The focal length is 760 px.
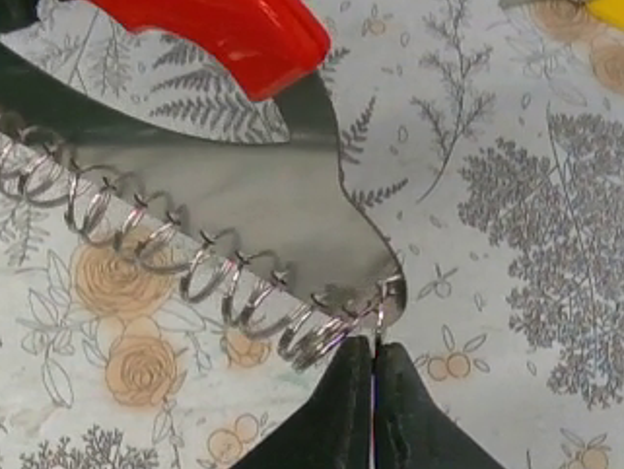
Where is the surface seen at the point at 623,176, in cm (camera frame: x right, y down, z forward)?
(13.4, -2.5, 31.8)

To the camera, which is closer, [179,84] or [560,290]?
[560,290]

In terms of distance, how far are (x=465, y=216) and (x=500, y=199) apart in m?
0.018

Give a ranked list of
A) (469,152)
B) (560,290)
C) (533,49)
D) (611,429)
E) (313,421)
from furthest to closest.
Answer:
(533,49) → (469,152) → (560,290) → (611,429) → (313,421)

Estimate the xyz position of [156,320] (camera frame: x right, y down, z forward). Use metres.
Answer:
(-0.058, 0.033, 0.294)

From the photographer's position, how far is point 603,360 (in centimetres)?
28.3

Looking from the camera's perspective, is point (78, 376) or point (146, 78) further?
point (146, 78)

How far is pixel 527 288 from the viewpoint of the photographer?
29.6 cm

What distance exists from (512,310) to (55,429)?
0.175 metres

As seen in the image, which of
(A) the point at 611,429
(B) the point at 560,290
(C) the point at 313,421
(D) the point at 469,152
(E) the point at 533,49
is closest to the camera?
(C) the point at 313,421

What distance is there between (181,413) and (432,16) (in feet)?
0.690

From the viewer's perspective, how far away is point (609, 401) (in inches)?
10.88

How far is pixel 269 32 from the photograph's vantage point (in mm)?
106

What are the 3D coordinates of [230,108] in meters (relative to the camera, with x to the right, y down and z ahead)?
(-0.034, -0.054, 0.334)

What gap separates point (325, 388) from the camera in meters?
0.115

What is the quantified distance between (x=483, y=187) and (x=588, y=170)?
47 millimetres

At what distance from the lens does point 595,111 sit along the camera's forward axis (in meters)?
0.332

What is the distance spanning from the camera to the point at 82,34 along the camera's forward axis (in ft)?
1.155

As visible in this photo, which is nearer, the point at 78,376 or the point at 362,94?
the point at 78,376

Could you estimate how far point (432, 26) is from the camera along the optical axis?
35.3 centimetres

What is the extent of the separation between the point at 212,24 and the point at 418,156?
21.9 cm

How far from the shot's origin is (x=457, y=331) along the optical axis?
11.39 inches

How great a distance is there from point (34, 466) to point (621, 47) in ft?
0.998
